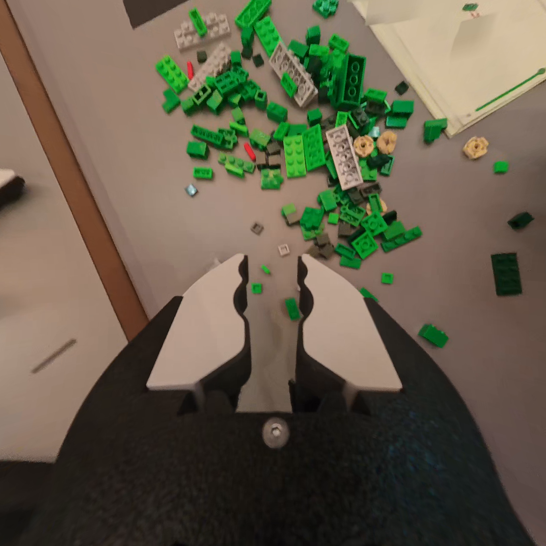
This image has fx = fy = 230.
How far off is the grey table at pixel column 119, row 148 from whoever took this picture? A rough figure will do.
The depth is 205 mm.
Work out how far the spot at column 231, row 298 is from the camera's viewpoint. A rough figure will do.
Somewhere near 93 mm.
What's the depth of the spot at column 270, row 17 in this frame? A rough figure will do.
The spot at column 270, row 17 sits about 202 mm away.
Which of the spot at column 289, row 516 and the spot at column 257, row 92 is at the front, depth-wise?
Looks like the spot at column 289, row 516.
